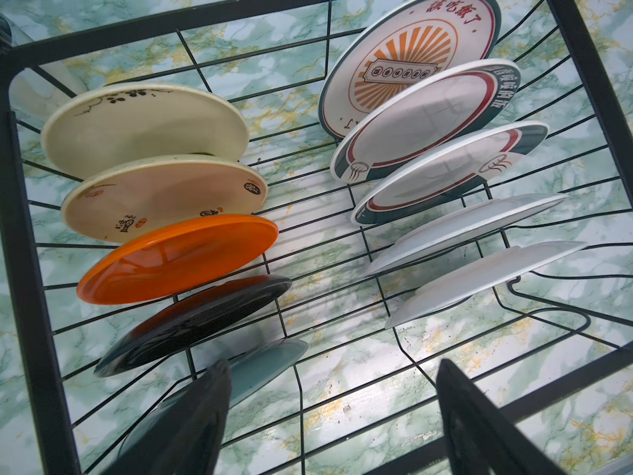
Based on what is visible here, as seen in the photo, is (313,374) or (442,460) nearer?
(442,460)

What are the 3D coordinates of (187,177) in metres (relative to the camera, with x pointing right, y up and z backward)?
(-0.104, 0.046, -0.219)

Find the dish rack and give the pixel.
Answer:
[16,206]

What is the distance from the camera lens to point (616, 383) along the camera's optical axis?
1.094 ft

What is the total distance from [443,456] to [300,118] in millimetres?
334

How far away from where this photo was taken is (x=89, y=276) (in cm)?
17.6

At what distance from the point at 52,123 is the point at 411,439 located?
429 millimetres

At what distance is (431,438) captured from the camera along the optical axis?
8.3 cm

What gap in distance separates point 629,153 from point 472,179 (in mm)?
117

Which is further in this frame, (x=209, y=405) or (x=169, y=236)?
(x=169, y=236)

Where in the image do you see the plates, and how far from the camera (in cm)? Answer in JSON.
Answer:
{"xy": [178, 259], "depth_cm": 23.3}

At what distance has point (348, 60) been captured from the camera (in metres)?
0.207

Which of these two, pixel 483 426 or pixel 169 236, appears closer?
pixel 483 426

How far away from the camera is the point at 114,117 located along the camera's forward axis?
19.9 centimetres

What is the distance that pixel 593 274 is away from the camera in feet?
1.127

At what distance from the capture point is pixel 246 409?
311 mm

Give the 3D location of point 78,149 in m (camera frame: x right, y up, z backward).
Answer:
(-0.178, 0.063, -0.208)

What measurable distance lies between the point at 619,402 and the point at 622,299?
124 millimetres

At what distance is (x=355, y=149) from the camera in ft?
0.770
